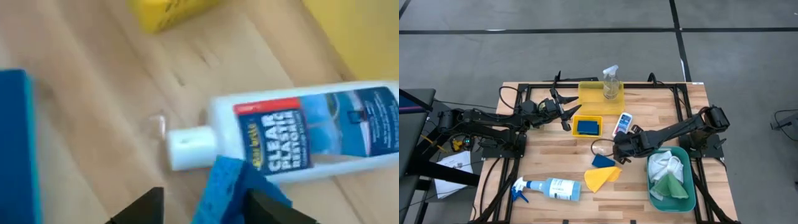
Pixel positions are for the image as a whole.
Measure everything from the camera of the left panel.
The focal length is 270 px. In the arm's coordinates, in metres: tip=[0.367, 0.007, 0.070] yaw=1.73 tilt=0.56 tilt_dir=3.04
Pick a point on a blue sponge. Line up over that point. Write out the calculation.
Blue sponge: pixel (222, 220)
Where the gripper would land: (205, 198)
Offset right in the picture ≈ 0.006 m
Offset up in the picture ≈ -0.008 m
Picture right, in the arm's axes = (cos(yaw), sin(yaw)) = (cos(1.73), sin(1.73)) = (-0.159, 0.987)
Picture up, in the arm's axes = (-sin(yaw), cos(yaw)) = (-0.987, -0.159)
Move = offset right × picture right + offset up × picture up = 0.006 × (-0.159, 0.987) + (-0.008) × (-0.987, -0.159) = (0.007, 0.007) m
Target = tip + move = (0.367, 0.007) + (0.007, 0.007) = (0.374, 0.014) m
Distance to move = √(0.007² + 0.007²) = 0.010 m
Already lined up (within 0.02 m)? 0.010 < 0.02, so yes
